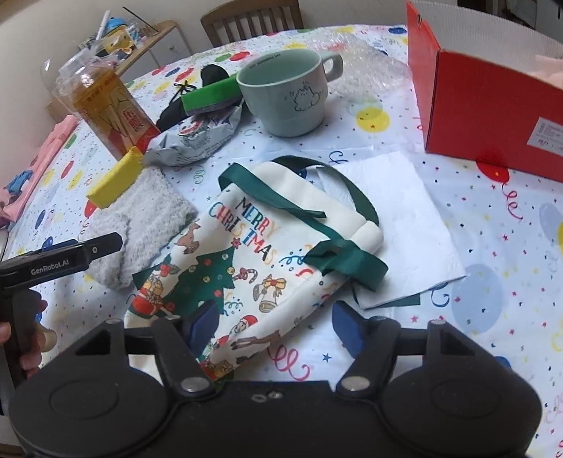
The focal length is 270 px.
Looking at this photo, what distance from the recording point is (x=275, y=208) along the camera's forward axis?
20.7 centimetres

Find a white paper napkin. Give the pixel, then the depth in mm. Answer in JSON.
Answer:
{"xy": [406, 219], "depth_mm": 195}

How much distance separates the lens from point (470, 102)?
16.1 cm

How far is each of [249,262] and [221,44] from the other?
1.255 m

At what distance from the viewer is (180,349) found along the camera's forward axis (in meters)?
0.069

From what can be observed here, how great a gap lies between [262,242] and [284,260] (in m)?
0.027

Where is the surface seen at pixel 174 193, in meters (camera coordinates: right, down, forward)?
(-0.111, -0.038, 0.266)

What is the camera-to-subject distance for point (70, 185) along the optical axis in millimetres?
398

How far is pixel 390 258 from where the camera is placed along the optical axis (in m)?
0.183

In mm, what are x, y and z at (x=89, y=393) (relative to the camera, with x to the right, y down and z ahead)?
(-43, 36, 41)

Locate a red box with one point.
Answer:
[494, 99]

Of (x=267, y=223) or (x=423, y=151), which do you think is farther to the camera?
(x=423, y=151)

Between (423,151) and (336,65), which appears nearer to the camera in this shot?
(423,151)

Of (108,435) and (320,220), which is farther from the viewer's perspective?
(320,220)

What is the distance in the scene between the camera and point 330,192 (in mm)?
222

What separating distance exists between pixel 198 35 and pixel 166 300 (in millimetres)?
1333

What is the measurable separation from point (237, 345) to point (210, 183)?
180mm

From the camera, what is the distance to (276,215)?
207 millimetres

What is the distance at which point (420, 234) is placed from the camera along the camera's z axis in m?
0.186
